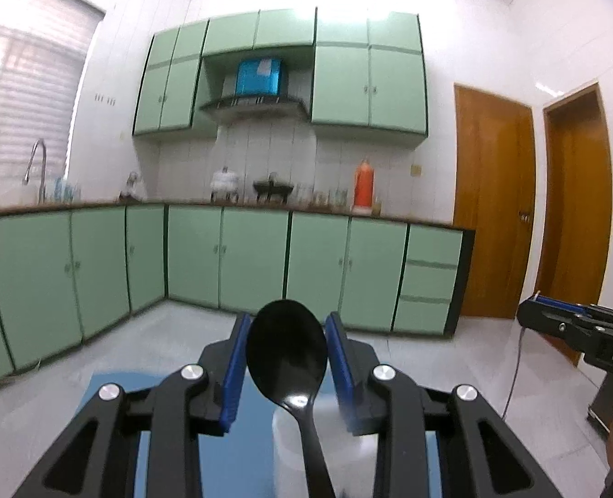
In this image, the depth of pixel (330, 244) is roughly 1.717 meters.
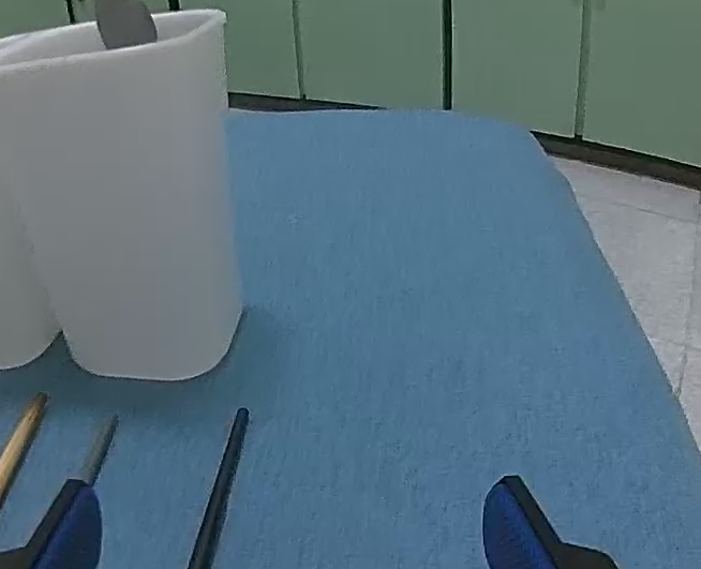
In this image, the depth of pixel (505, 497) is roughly 0.101 meters.
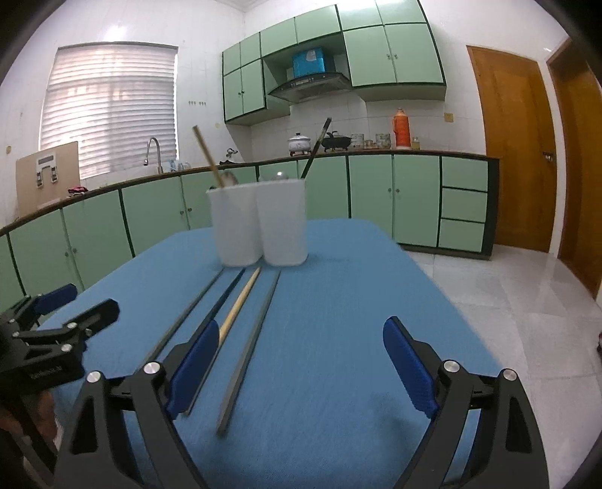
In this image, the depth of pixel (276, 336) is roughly 0.192 meters.
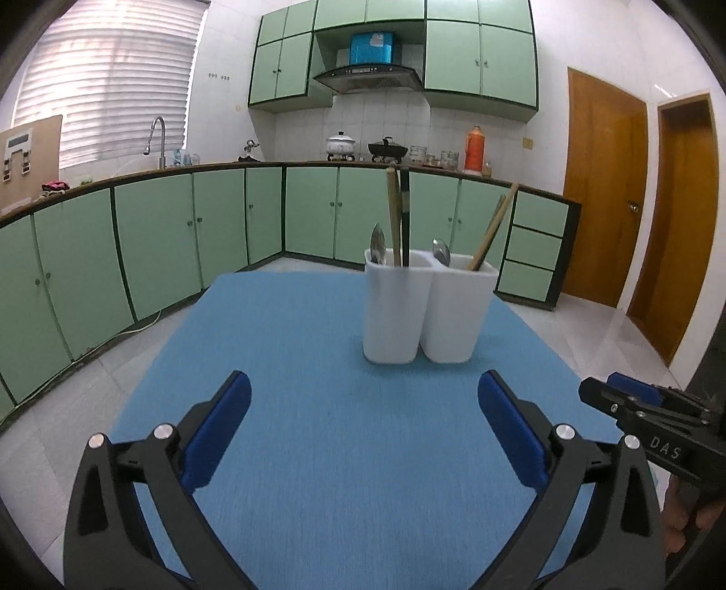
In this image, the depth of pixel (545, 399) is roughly 0.266 meters.
